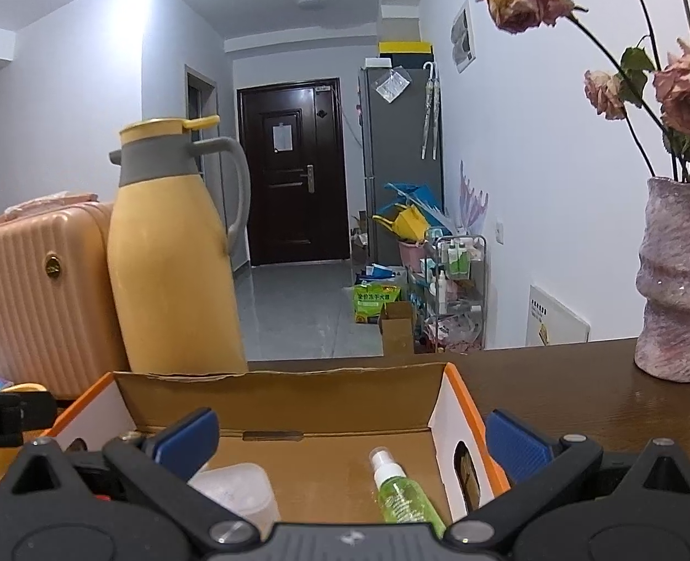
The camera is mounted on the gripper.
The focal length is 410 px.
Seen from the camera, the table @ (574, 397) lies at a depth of 0.38 m.
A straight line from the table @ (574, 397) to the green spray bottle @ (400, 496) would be 0.26 m long.
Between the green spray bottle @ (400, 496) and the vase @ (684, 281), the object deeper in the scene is the vase.
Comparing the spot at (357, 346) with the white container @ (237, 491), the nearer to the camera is the white container @ (237, 491).
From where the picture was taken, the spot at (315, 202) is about 4.56 m away.
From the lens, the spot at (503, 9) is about 0.25 m away.
